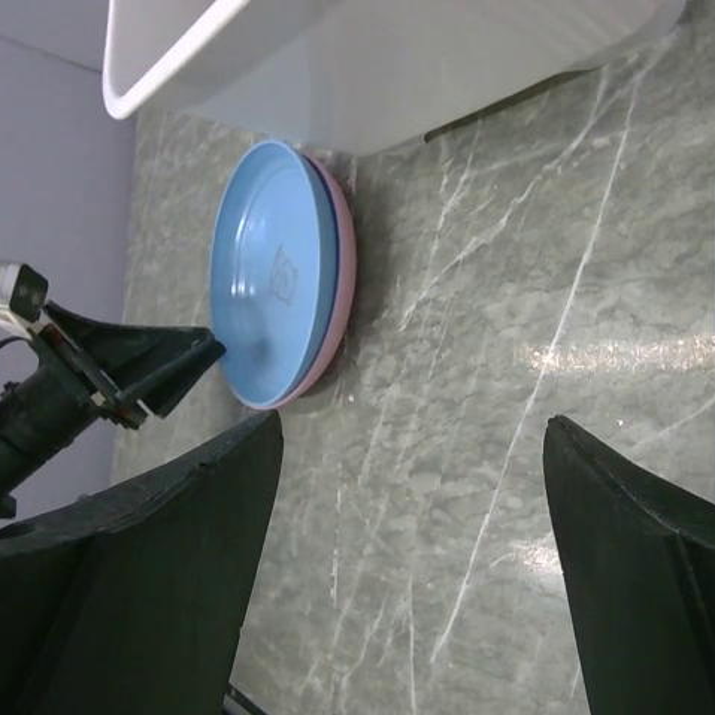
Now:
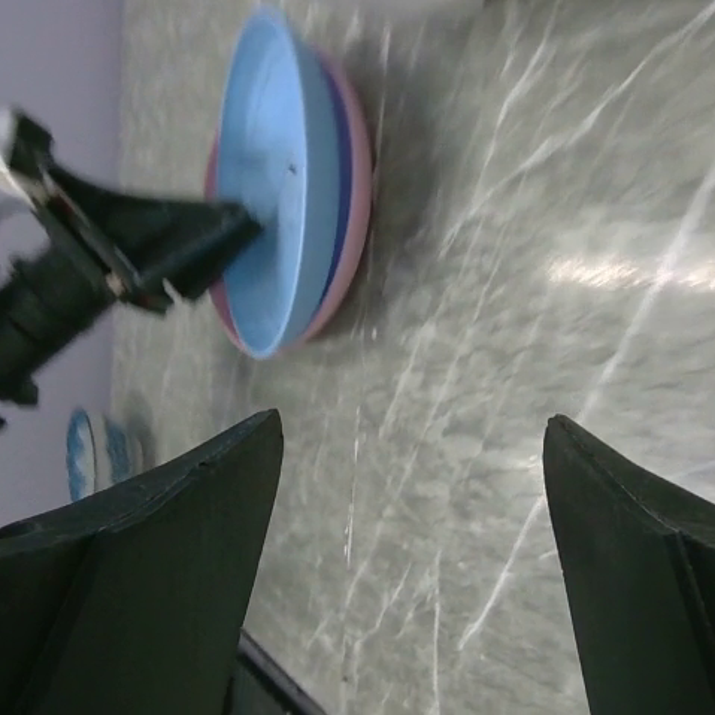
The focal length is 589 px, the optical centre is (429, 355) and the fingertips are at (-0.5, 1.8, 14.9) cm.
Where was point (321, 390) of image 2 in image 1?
[308, 451]
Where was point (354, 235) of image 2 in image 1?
[341, 307]
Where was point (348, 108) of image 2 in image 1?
[337, 206]
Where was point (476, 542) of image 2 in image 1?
[440, 563]
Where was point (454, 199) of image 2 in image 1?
[409, 285]
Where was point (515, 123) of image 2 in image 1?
[451, 226]
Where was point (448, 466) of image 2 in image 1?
[414, 501]
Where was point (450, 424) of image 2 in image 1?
[414, 465]
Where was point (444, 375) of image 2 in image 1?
[407, 425]
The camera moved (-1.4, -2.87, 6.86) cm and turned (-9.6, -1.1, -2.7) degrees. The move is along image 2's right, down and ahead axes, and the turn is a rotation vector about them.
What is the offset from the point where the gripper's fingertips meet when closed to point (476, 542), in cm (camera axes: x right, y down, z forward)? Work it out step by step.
Match in image 1: (440, 563)
Lens distortion: small
Without the rotation = (440, 563) rotated by (9.6, 1.1, 2.7) degrees = (443, 458)
Parallax in y = 458 - 542 = -84 px
Pixels from centre = 458 - 355 = 103 px
Depth = (focal length * move down - pixels from centre * move ahead) / parallax = (589 * (-2.87) - 103 * 6.86) / (-84) = (-1690.43 - 706.58) / (-84) = -2397.01 / (-84) = 28.5 cm
Right of the camera = (x - centre x) * depth / focal length = (476 - 429) * 28.5 / 589 = 2.3 cm
Down from the camera = (y - centre y) * depth / focal length = (542 - 355) * 28.5 / 589 = 9.0 cm
From the fingertips = (right, down, depth) - fingertips = (2.3, 9.0, 28.5) - (-0.5, 1.8, 14.9) = (2.8, 7.2, 13.6) cm
Between the fingers? no
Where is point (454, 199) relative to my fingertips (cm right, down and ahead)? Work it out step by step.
Match in image 1: (409, 285)
Lens distortion: small
Without the rotation = (409, 285) rotated by (9.6, 1.1, 2.7) degrees = (426, 181)
Parallax in x = 426 - 454 = -28 px
Pixels from centre = 426 - 429 = -3 px
Depth = (focal length * move right - pixels from centre * move ahead) / parallax = (589 * (-1.4) - (-3) * 6.86) / (-28) = (-824.6 - (-20.58)) / (-28) = -804.02 / (-28) = 28.7 cm
Right of the camera = (x - centre x) * depth / focal length = (454 - 429) * 28.7 / 589 = 1.2 cm
Down from the camera = (y - centre y) * depth / focal length = (199 - 355) * 28.7 / 589 = -7.6 cm
From the fingertips = (right, down, depth) - fingertips = (1.2, -7.6, 28.7) - (-0.5, 1.8, 14.9) = (1.7, -9.4, 13.8) cm
Between the fingers? no
